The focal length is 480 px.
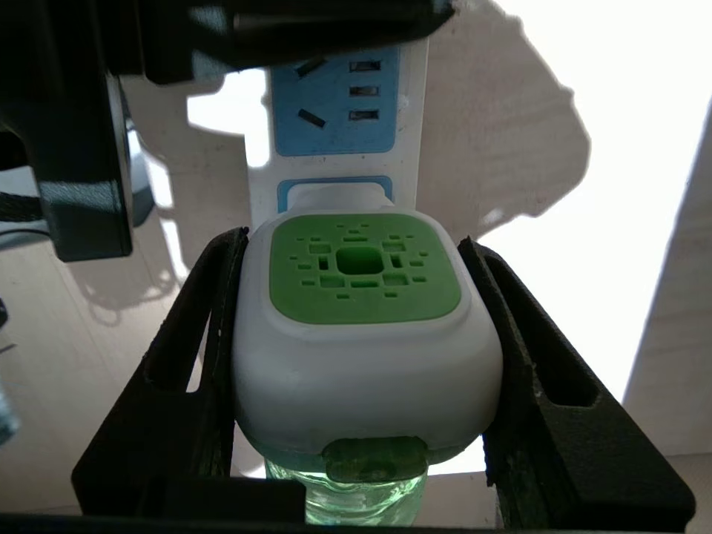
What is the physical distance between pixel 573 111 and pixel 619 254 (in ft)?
0.21

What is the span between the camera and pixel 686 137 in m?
0.18

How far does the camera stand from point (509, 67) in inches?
6.34

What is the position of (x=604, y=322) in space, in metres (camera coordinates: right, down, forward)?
(0.106, 0.024, 0.215)

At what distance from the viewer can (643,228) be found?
19.4 cm

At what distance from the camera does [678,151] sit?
0.18 metres

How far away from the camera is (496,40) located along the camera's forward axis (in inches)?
6.19

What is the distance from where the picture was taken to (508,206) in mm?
186

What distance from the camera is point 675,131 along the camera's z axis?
17.7cm

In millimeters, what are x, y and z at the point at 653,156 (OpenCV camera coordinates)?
(105, -40, 180)

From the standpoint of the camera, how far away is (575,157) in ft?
0.59

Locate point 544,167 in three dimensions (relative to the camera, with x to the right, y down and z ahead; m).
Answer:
(0.067, -0.036, 0.180)

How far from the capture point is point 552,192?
18.5 cm
